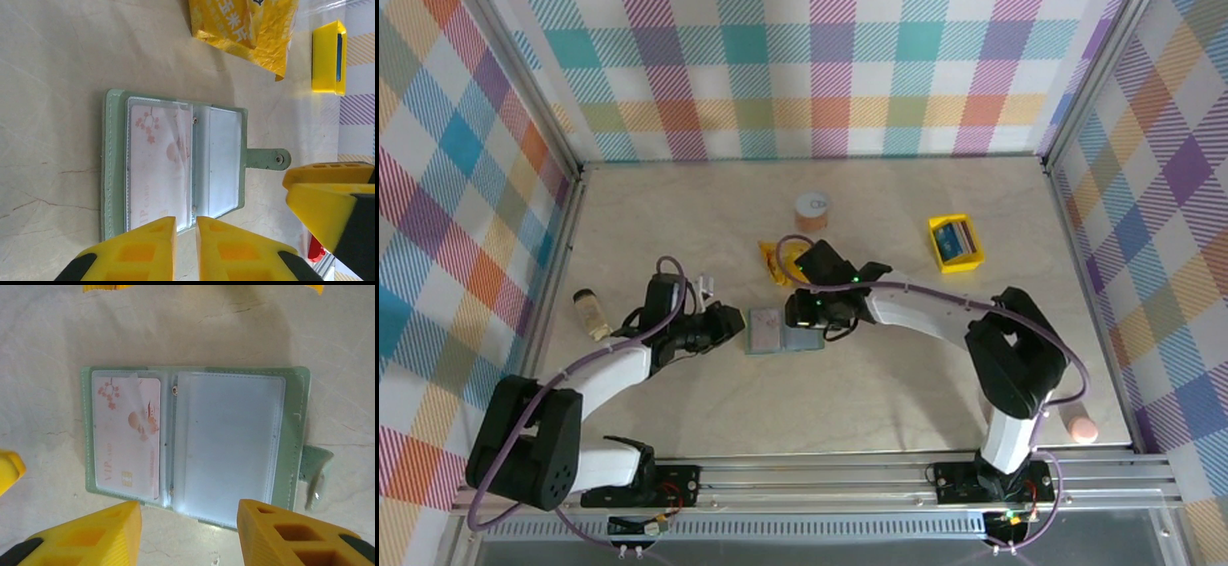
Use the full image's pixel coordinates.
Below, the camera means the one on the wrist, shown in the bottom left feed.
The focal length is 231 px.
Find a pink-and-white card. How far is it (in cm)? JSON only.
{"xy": [126, 437], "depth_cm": 16.8}
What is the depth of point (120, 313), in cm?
16.5
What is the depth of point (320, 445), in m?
0.126
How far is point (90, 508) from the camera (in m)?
0.207
